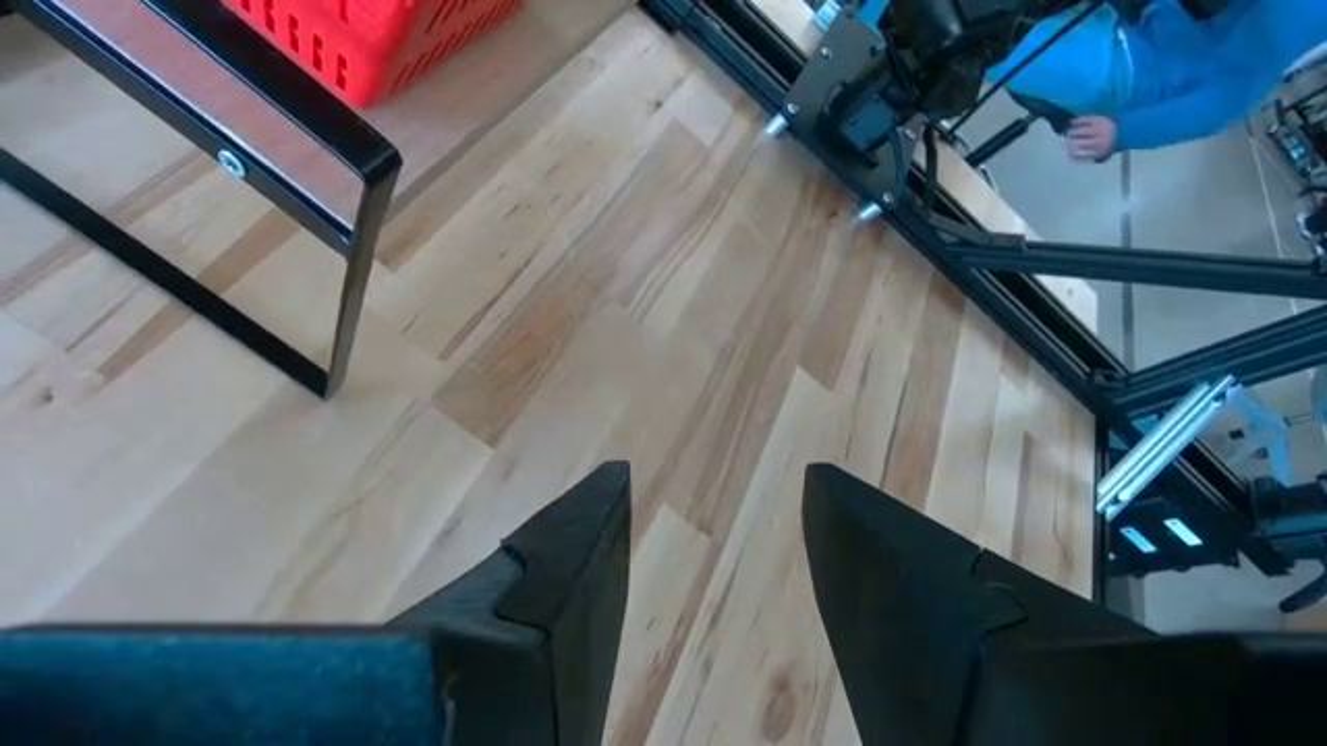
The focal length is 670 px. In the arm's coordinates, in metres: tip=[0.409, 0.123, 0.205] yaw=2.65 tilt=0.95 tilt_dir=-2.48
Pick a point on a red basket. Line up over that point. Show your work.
Red basket: at (365, 44)
Spot straight below the gripper: (433, 639)
Error right in the image ≈ -0.073 m
Error up in the image ≈ 0.112 m
Image right, in the arm's axes = (cos(yaw), sin(yaw)) = (cos(2.65), sin(2.65)) = (-0.882, 0.472)
Image up, in the arm's axes = (-sin(yaw), cos(yaw)) = (-0.472, -0.882)
Move = error right · image right + error up · image up = -0.073 · (-0.882, 0.472) + 0.112 · (-0.472, -0.882) = (0.012, -0.133) m
New position = tip + move = (0.409, 0.123) + (0.012, -0.133) = (0.421, -0.010) m
Length of the move = √(0.012² + (-0.133)²) = 0.134 m
Already lined up (within 0.02 m)? 0.134 ≥ 0.02, so no
